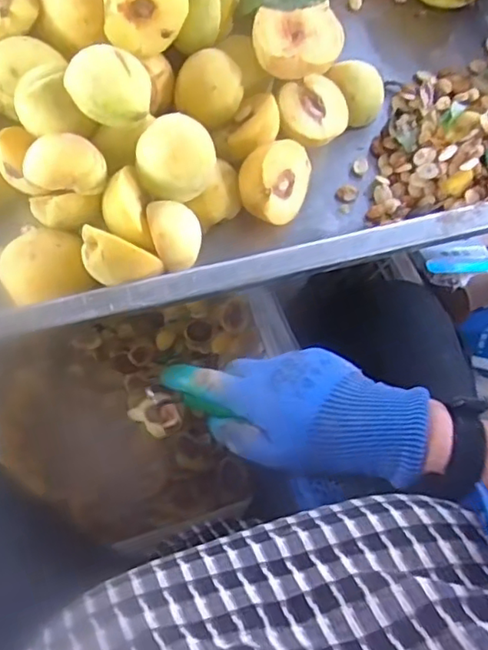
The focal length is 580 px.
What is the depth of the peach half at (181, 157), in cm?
46.7
